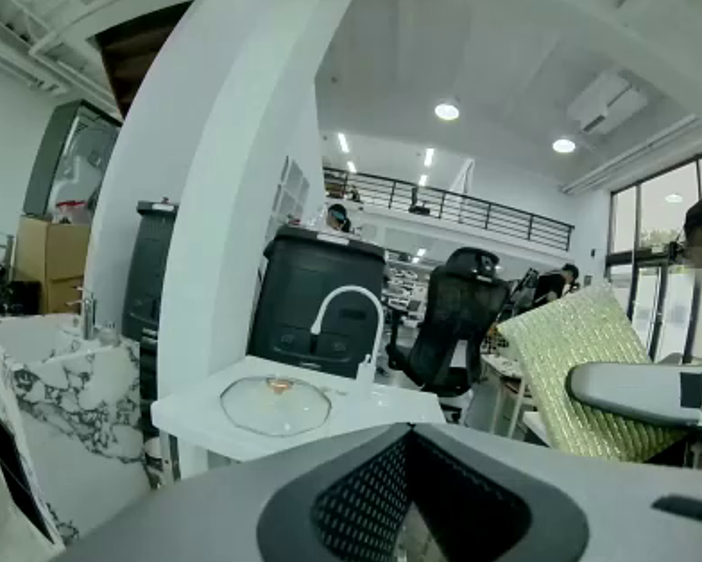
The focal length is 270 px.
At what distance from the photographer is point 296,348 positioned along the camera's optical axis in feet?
3.956

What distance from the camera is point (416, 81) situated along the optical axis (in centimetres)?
514.0

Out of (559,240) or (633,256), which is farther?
(559,240)

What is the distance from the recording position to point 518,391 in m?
1.311

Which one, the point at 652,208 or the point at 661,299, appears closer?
the point at 661,299

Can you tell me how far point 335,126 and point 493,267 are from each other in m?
6.091

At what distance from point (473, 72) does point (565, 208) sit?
444.6 centimetres

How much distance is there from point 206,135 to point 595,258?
26.060 ft

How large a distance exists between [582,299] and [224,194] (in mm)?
932

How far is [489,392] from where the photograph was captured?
70.39 inches

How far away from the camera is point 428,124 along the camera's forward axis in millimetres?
5830

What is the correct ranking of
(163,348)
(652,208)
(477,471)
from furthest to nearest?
(652,208)
(163,348)
(477,471)

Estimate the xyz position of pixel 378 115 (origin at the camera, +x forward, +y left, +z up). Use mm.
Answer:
(5917, -519, 3957)

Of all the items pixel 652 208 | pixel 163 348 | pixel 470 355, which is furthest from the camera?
pixel 652 208

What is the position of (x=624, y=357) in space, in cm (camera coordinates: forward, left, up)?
(11.4, -17.2, -4.9)

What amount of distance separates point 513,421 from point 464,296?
777mm

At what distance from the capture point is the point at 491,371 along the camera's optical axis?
1722 millimetres

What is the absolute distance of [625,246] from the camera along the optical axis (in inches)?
171.58

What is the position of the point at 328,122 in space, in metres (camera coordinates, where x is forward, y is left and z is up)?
(6.048, 0.647, 3.746)

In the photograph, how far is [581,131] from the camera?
4.423 m

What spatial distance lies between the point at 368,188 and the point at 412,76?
283.7 cm

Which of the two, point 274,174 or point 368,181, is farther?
point 368,181

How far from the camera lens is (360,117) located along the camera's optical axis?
5.962m
